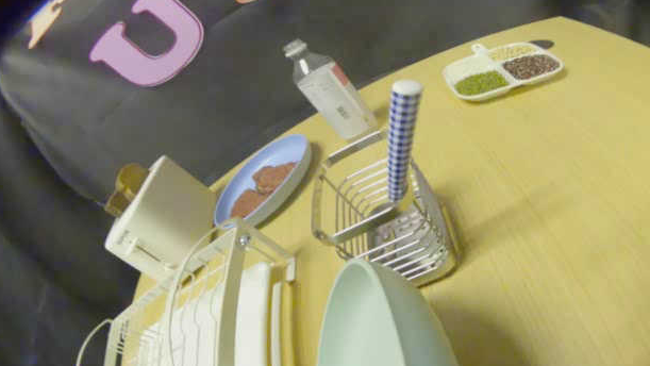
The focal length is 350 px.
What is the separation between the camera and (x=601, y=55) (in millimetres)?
366

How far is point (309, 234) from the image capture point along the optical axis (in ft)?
1.379

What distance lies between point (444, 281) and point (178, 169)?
0.590 metres

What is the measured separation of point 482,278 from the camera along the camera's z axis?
0.233 meters

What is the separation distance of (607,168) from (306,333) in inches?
13.09

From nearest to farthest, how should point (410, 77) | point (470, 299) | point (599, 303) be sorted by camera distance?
point (599, 303) < point (470, 299) < point (410, 77)

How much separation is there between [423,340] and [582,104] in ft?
1.207

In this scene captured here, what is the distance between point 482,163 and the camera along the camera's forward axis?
0.329 m

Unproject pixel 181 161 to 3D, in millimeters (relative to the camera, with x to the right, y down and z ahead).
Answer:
(-432, -98, 976)

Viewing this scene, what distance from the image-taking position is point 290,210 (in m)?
0.495

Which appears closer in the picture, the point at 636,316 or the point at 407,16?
the point at 636,316

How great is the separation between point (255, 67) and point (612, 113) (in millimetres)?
740

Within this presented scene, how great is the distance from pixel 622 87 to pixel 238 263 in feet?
1.576

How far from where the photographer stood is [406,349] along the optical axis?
0.092 meters

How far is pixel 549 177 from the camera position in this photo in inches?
10.39

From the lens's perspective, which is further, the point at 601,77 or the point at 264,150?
the point at 264,150

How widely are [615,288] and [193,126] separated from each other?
969mm

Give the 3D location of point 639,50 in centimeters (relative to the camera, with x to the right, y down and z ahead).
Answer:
(41.5, -27.9, 33.2)

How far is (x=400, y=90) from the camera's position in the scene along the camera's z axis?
0.156 m

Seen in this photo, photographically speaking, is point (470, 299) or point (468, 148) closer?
point (470, 299)

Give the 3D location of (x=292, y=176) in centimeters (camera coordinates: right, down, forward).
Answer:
(-4.7, -1.3, 49.9)

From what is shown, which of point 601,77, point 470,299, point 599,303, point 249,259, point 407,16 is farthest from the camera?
point 407,16

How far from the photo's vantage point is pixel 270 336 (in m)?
0.330
